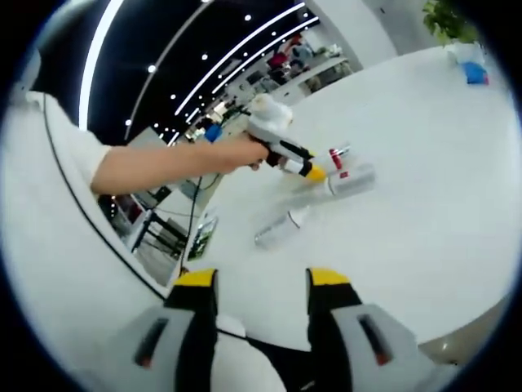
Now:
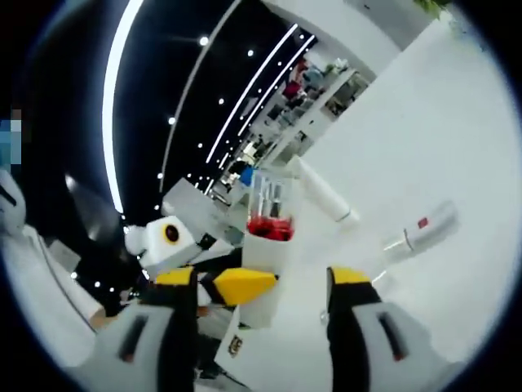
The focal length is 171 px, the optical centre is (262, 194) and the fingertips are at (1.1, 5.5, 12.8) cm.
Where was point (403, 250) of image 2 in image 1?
[326, 193]
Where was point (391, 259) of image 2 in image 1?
[316, 199]
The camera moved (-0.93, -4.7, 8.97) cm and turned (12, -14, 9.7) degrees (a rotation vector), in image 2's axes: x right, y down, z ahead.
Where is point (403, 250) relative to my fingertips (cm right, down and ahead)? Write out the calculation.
Match in image 1: (326, 193)
Lens distortion: too large to triangulate
Estimated depth ~ 16.3 cm
Right of the camera ~ 19.1 cm
Down from the camera ~ 7.5 cm
Offset = (right, down, depth) - fingertips = (19.1, 7.5, 16.3) - (1.1, 5.5, 12.8) = (18.0, 2.0, 3.5) cm
Is that point where the fingertips would close? no
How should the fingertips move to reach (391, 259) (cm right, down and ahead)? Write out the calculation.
Match in image 1: (316, 199)
Lens distortion: too large to triangulate
Estimated depth ~ 18.3 cm
Right of the camera ~ 18.9 cm
Down from the camera ~ 9.4 cm
Offset = (right, down, depth) - fingertips = (18.9, 9.4, 18.3) - (1.1, 5.5, 12.8) = (17.8, 3.9, 5.5) cm
Is that point where the fingertips would close? no
